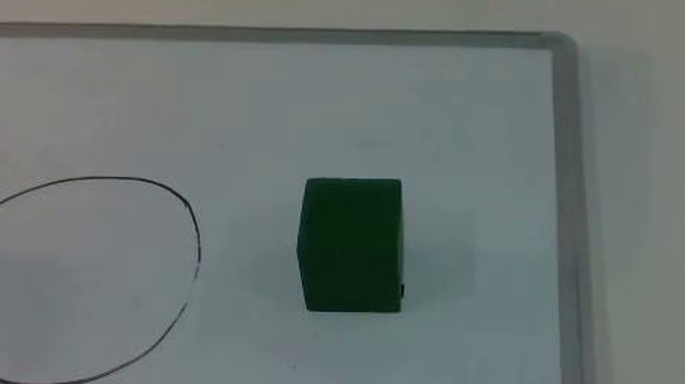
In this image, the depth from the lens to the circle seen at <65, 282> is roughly 19 inches.
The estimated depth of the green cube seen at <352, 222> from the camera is 17 inches.
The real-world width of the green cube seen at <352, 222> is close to 2 inches.
